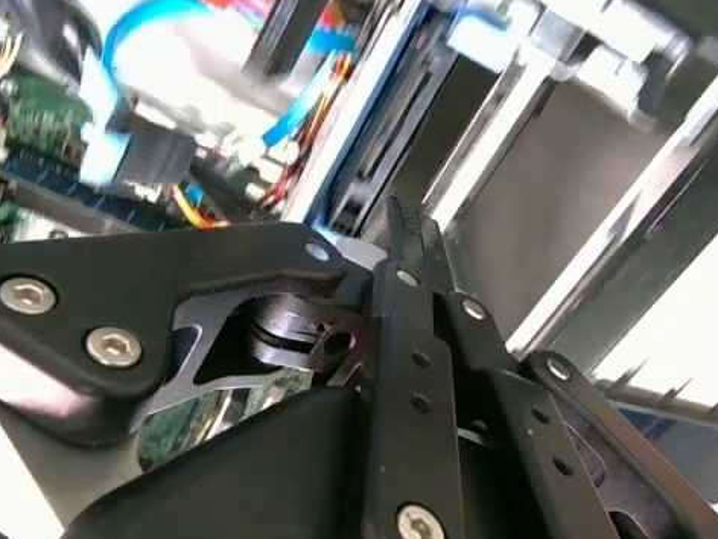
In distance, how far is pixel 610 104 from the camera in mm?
230

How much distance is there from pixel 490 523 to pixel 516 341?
0.385 feet

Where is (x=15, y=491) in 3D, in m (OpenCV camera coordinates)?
(-0.039, 0.025, 0.067)

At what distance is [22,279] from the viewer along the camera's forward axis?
0.07 metres

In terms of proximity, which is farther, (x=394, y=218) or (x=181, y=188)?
(x=181, y=188)

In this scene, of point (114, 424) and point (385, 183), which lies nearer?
point (114, 424)

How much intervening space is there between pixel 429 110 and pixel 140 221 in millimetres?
196

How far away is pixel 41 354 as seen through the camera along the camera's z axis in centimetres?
6.6

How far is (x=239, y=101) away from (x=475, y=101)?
0.603 ft

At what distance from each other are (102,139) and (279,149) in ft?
0.58

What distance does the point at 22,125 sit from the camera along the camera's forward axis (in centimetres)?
30.9

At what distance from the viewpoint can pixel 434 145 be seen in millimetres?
175

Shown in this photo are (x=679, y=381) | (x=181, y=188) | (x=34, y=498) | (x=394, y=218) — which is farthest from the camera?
(x=679, y=381)

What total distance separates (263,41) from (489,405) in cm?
8.7

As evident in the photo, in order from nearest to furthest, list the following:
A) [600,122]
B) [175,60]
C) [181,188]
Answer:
[600,122]
[181,188]
[175,60]

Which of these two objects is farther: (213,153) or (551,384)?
(213,153)

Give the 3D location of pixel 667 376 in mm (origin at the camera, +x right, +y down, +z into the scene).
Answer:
(213, 74, 413)

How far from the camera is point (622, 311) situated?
177mm

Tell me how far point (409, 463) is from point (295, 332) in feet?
0.15

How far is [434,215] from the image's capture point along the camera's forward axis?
0.18m

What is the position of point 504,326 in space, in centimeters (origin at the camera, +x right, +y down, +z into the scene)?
(6.0, 2.3, 24.7)

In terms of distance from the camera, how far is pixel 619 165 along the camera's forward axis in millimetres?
207

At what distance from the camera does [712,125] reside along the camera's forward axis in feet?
0.51
